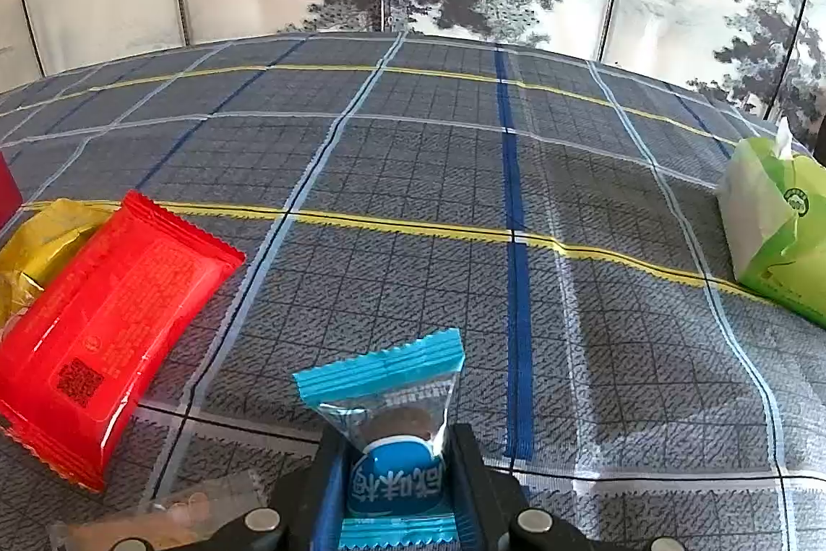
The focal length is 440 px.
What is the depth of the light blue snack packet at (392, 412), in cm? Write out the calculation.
Physical span ≈ 4.2 cm
Edges: (375, 352), (421, 512)
Span in the image = √((421 − 375)² + (512 − 352)²) = 166 px
Depth = focal length × physical span / span in the image = 440 × 4.2 / 166 = 11.1 cm
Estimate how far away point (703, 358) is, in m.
0.148
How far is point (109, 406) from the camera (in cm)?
11.9
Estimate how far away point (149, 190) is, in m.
0.217
